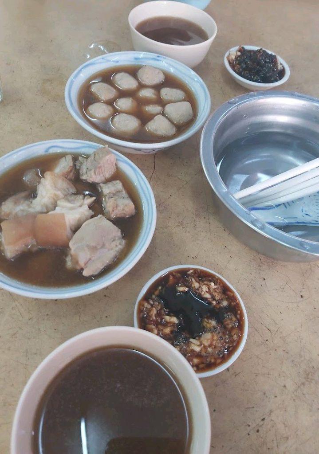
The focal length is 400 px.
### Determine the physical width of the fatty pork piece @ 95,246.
1.6 inches.

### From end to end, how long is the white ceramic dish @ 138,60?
6.7 inches.

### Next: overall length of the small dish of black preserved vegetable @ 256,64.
3.2 inches.

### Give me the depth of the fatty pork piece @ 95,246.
14.1 inches.

